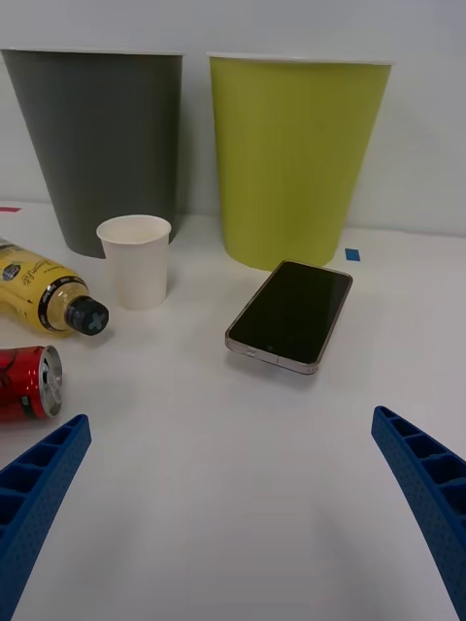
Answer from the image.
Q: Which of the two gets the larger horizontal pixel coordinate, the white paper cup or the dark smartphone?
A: the dark smartphone
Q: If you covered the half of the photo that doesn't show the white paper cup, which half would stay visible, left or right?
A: left
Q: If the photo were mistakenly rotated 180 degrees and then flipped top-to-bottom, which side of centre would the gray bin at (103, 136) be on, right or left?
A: right
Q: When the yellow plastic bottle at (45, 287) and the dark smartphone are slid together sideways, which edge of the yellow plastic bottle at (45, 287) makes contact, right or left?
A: right
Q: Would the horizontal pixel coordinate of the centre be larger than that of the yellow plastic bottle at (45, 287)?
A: yes
